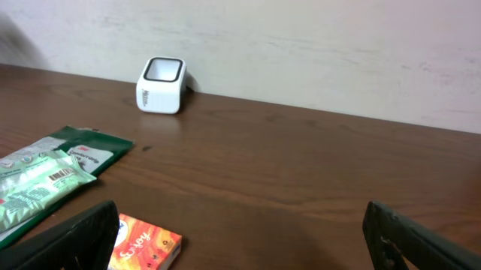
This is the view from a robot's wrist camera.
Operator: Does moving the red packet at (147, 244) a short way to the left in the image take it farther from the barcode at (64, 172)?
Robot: no
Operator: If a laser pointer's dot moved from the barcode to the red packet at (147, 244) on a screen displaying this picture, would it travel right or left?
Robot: right
